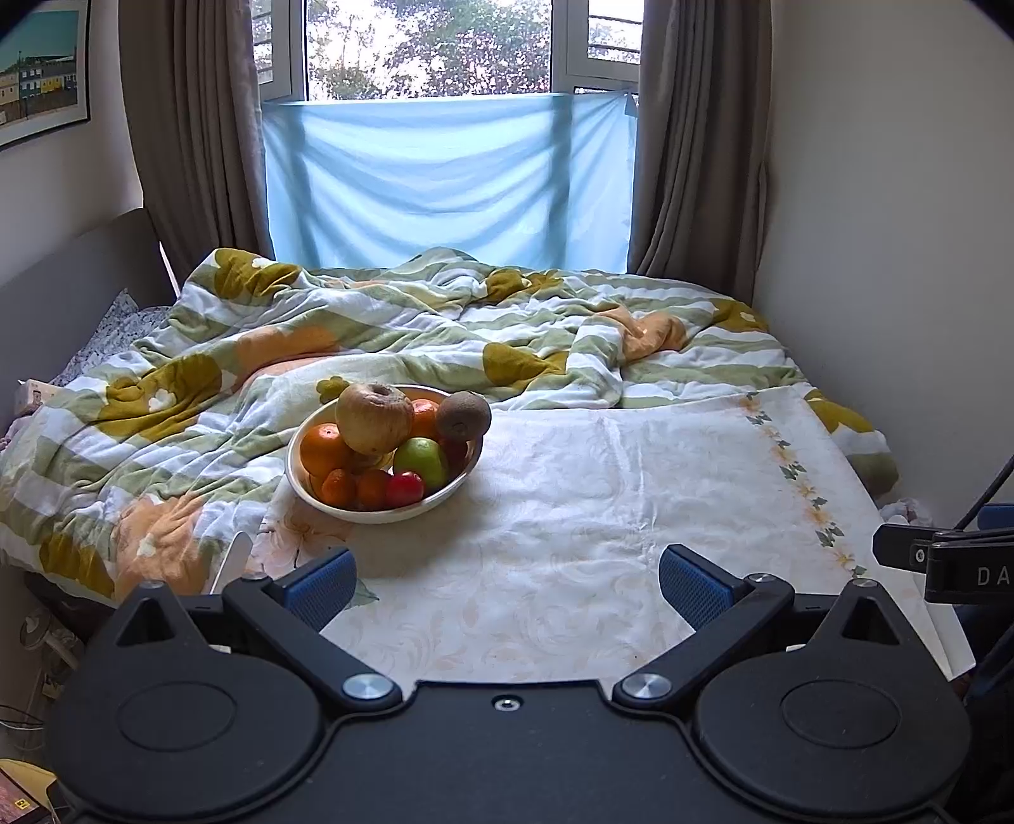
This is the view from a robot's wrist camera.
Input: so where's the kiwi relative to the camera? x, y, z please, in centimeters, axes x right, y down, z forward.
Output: [-3.9, -2.4, 41.8]
